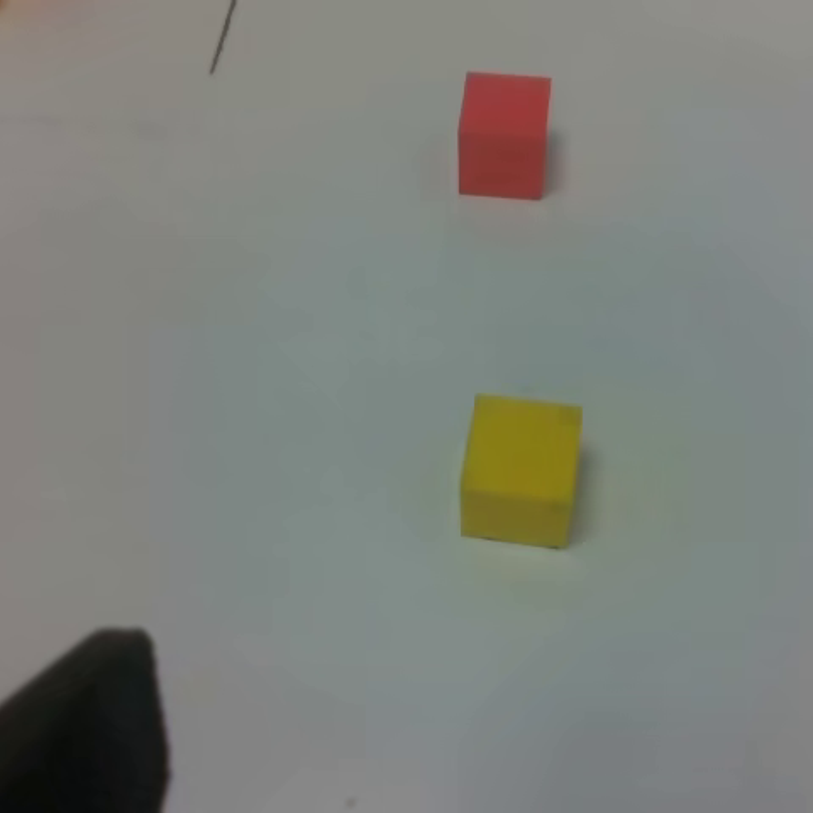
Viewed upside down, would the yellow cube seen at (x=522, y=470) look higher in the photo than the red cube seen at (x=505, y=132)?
yes
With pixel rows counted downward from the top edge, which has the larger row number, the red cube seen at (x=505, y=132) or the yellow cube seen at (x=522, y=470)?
the yellow cube
